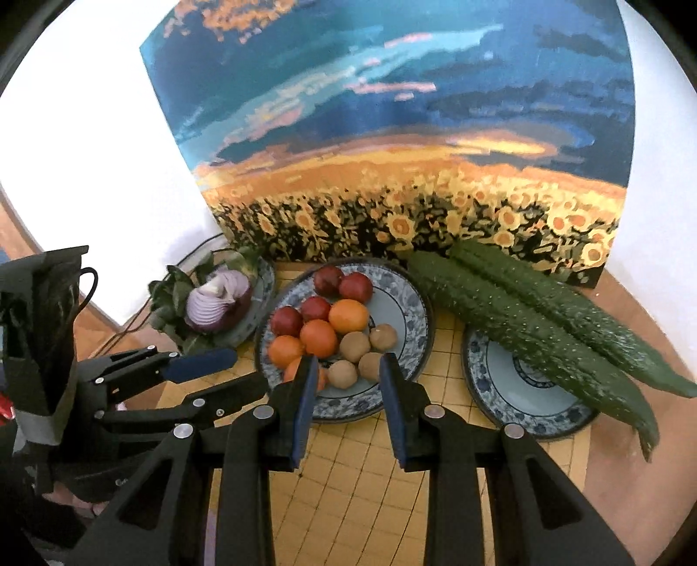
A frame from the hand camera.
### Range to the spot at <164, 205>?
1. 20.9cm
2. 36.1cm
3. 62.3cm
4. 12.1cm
2

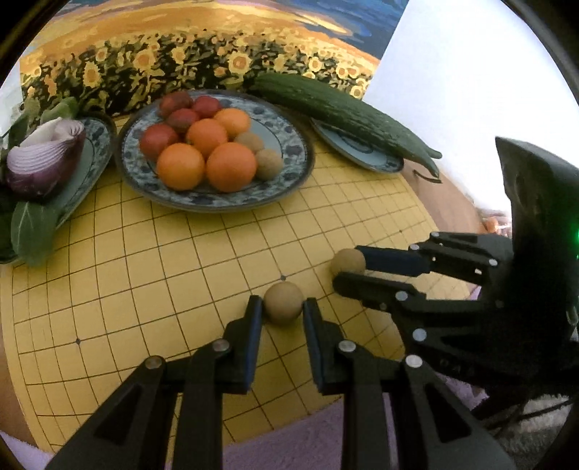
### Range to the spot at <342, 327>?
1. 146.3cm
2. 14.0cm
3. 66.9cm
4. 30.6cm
2

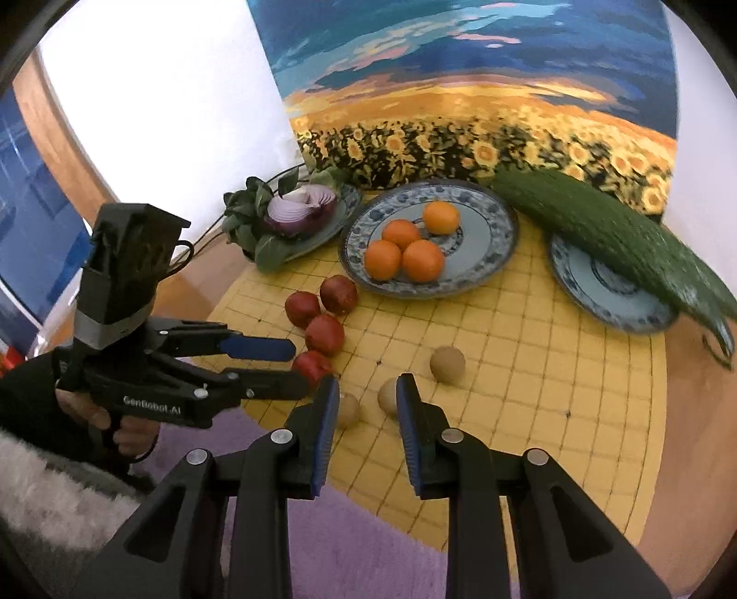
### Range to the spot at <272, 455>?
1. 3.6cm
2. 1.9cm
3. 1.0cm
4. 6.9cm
4

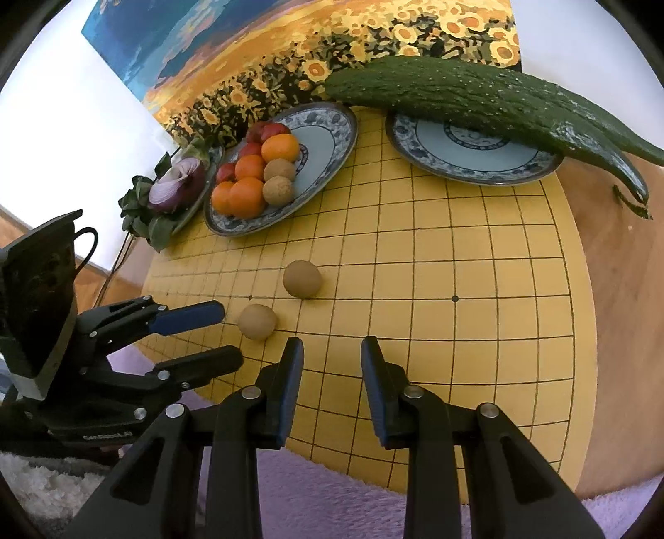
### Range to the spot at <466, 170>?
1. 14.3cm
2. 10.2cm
1

